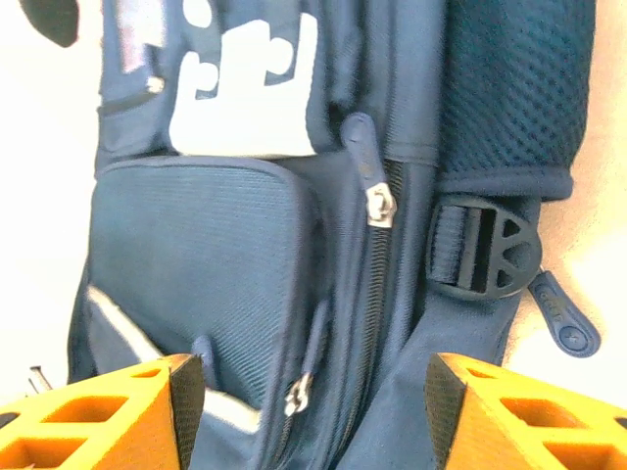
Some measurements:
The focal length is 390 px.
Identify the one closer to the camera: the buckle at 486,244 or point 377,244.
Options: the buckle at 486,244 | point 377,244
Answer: the buckle at 486,244
